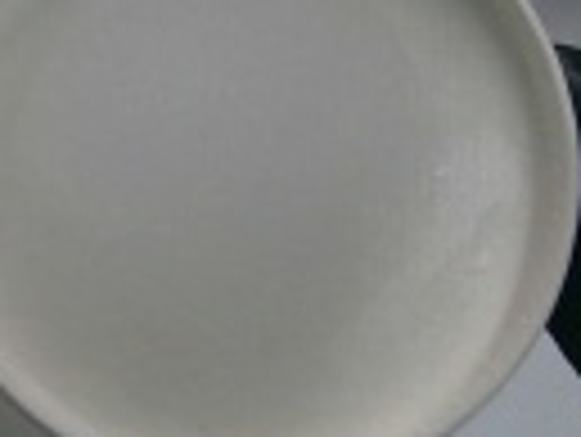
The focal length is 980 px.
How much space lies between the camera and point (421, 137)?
9.1 cm

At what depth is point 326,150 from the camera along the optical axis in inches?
3.56

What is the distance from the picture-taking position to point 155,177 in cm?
8.8

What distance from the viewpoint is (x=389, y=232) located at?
0.296ft

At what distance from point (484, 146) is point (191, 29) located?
29mm

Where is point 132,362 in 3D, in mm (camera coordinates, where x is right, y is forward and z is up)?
(-14, 86, -12)

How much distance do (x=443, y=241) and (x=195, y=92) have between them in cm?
2.6

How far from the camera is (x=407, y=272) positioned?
9.0 centimetres

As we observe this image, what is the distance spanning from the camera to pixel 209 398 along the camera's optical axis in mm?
87

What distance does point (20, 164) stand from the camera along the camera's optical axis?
8.6 centimetres

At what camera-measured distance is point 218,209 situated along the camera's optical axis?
0.291 feet

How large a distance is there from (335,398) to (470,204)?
21 millimetres

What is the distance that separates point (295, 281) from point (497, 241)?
18 millimetres

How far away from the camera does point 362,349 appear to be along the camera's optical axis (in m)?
0.089

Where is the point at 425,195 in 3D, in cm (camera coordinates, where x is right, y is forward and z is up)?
(1.2, 9.1, 0.2)

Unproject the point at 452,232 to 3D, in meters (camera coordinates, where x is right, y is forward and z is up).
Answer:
(0.014, 0.091, -0.001)

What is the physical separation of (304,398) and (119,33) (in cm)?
3.6
